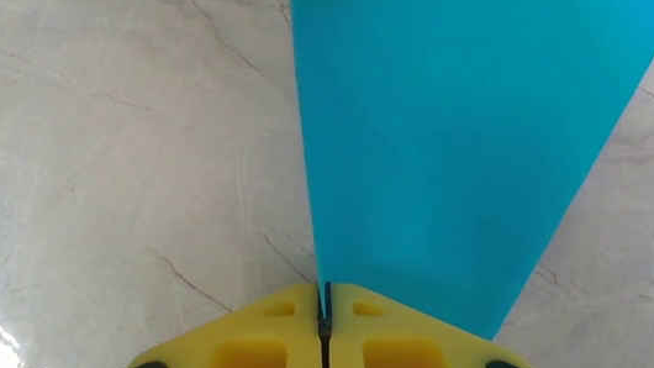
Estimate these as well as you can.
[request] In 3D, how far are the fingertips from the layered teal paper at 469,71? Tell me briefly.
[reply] From the fingertips, the distance to the layered teal paper at 469,71 comes to 2.6 in.
